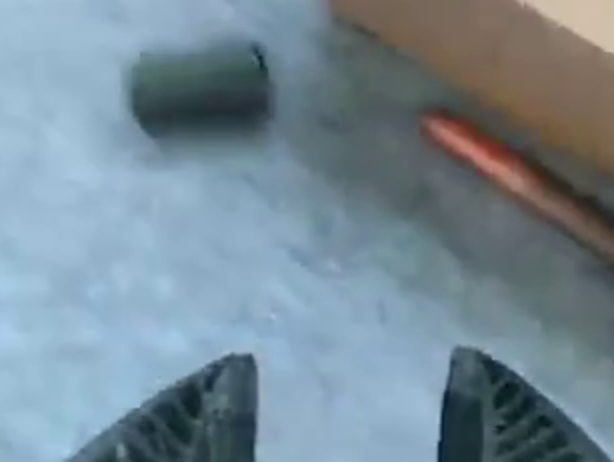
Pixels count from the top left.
How far away from the viewer does the copper-coloured bolt seen at x=565, y=215 sit?
Depth: 210 mm.
Depth reading at the short dark sleeve seen at x=201, y=87?
The camera is 236 mm from the short dark sleeve seen at x=201, y=87.
Looking at this photo, would you say point x=141, y=39 is nearer to the camera than point x=565, y=159?
Nope.
